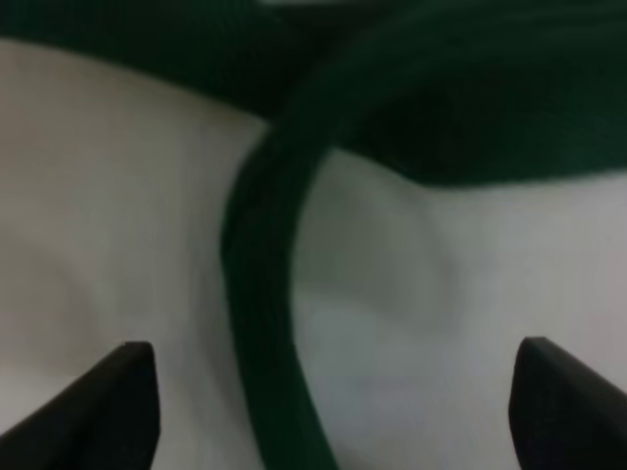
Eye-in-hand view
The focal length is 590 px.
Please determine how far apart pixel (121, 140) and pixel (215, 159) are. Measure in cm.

Approx. 2.6 cm.

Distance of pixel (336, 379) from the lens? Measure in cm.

Approx. 18.2 cm.

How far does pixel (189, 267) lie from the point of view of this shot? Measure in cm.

Approx. 17.3 cm.

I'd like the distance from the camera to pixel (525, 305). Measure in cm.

Approx. 17.6 cm.

